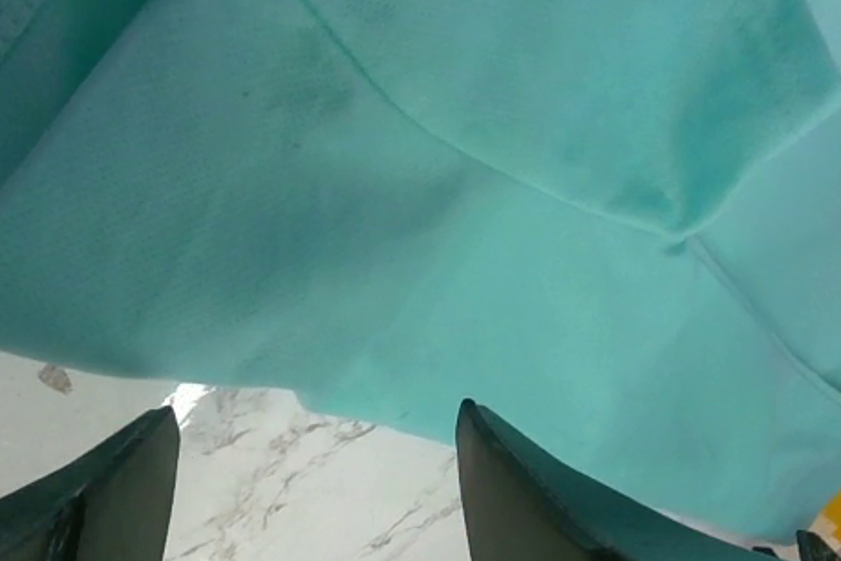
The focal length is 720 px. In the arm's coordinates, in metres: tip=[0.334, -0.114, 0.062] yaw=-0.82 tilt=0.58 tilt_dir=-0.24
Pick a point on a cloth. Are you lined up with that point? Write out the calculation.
Cloth: at (390, 158)
Going straight down, the gripper lands at: (241, 339)
Error right in the image ≈ 0.047 m
Error up in the image ≈ 0.036 m
Image right, in the arm's axes = (cos(yaw), sin(yaw)) = (cos(-0.82), sin(-0.82)) = (0.682, -0.731)
Image up, in the arm's axes = (-sin(yaw), cos(yaw)) = (0.731, 0.682)
Move = error right * image right + error up * image up = 0.047 * (0.682, -0.731) + 0.036 * (0.731, 0.682) = (0.058, -0.010) m
Target = tip + move = (0.334, -0.114) + (0.058, -0.010) = (0.392, -0.124) m
Distance to move = sqrt(0.058^2 + (-0.010)^2) = 0.059 m
Lined up (within 0.02 m)? 0.059 >= 0.02, so no
